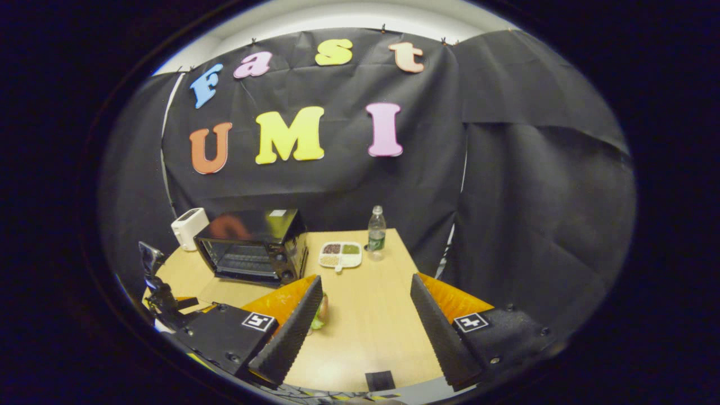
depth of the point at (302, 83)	0.670 metres.
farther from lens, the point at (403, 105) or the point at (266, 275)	The point at (403, 105).
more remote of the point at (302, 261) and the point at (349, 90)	The point at (349, 90).
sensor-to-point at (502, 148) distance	0.584 metres.
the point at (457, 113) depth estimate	0.771 metres.
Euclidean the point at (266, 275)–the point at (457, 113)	1.193 metres.
